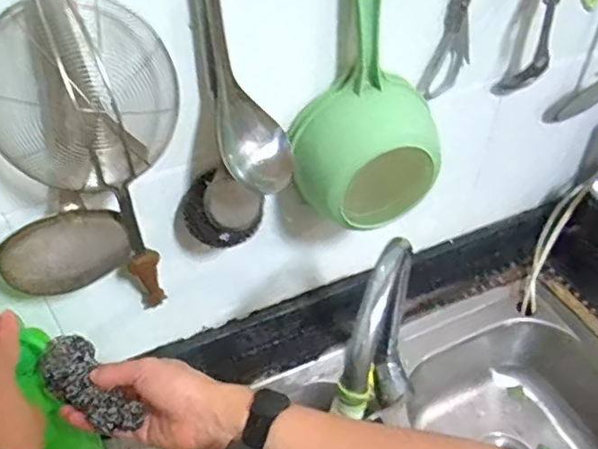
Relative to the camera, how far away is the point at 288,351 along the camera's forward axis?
826mm

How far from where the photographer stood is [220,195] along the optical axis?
0.603m

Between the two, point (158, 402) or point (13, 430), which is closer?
point (13, 430)

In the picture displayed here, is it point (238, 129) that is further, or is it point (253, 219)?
point (253, 219)

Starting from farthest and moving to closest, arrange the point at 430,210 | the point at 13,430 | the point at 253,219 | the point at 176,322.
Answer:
1. the point at 430,210
2. the point at 176,322
3. the point at 253,219
4. the point at 13,430

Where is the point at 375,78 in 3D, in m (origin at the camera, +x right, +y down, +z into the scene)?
(0.078, -0.148, 0.585)

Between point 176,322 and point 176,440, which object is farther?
point 176,322

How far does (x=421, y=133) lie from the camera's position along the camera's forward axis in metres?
0.600

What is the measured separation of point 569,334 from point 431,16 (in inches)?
21.60

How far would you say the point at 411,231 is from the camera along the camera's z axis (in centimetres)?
113.0

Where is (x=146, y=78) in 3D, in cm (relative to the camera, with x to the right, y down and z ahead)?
(-13.6, -13.1, 51.9)

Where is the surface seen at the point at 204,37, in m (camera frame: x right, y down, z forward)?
(-0.081, -0.162, 0.500)

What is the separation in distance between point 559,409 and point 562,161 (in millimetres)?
391

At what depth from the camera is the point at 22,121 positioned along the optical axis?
1.498 feet

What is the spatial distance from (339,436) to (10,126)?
0.343 m

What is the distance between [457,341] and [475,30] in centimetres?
45.0

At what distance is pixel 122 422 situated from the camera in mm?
477

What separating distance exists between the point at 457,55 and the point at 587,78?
28.8cm

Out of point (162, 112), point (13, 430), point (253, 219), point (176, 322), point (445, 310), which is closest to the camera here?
point (13, 430)

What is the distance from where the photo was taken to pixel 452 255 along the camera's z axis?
3.058ft

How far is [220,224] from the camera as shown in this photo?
0.612 m

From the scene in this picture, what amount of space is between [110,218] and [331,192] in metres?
0.224

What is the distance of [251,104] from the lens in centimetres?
54.0
